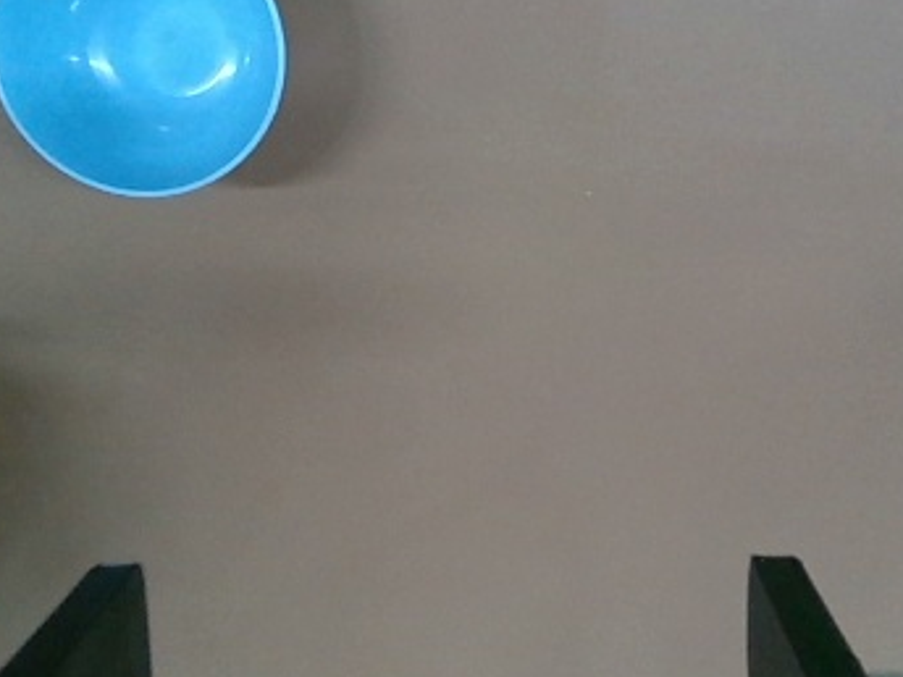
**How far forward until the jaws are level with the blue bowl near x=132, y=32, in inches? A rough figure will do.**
14

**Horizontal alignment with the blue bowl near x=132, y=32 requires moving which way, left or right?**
left

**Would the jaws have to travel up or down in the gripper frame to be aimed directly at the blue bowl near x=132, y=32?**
up

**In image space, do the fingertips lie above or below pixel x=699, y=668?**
above

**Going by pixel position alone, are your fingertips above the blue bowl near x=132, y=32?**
no

